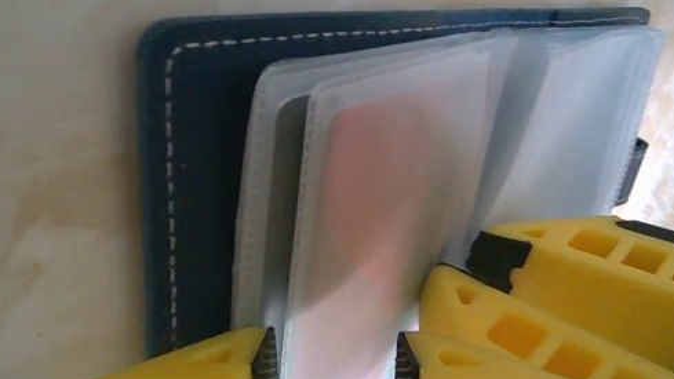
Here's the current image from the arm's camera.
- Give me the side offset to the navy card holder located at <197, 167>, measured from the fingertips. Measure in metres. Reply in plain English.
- The lateral shift required before the jaws line up with the navy card holder located at <197, 167> is 0.02m left.
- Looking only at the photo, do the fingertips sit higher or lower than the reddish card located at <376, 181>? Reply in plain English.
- In the photo, the fingertips appear lower than the reddish card located at <376, 181>.
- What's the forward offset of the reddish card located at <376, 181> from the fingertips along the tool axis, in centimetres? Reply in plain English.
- In the gripper's forward direction, the gap from the tips to the reddish card located at <376, 181> measures 2cm.
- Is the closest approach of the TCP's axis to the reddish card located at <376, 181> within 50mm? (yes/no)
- yes
